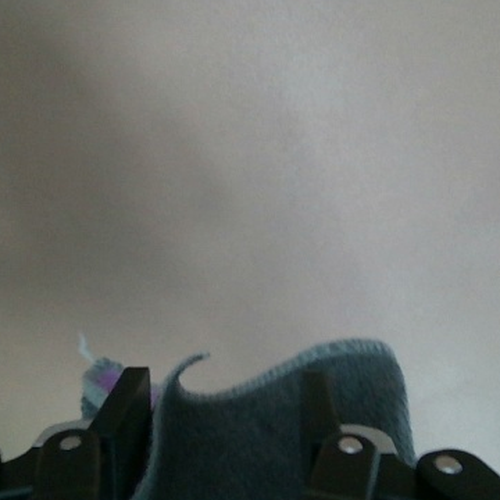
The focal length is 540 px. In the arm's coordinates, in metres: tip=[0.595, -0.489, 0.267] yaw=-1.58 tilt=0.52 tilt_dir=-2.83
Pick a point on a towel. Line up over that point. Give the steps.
Towel: pixel (254, 446)
Where the gripper would land: (224, 419)
Gap right in the picture: about 0.007 m
Gap up in the picture: about 0.005 m, ignoring height (the point only appears below the landing spot because of the viewpoint)
Picture right, in the arm's axes = (cos(yaw), sin(yaw)) = (cos(-1.58), sin(-1.58)) = (-0.009, -1.000)
Picture up, in the arm's axes = (-sin(yaw), cos(yaw)) = (1.000, -0.009)
Move = gap right * picture right + gap up * picture up = 0.007 * (-0.009, -1.000) + 0.005 * (1.000, -0.009) = (0.005, -0.007) m
Target = tip + move = (0.595, -0.489) + (0.005, -0.007) = (0.600, -0.496) m
Distance to move = sqrt(0.005^2 + (-0.007)^2) = 0.009 m
Already lined up (within 0.02 m)? 0.009 < 0.02, so yes
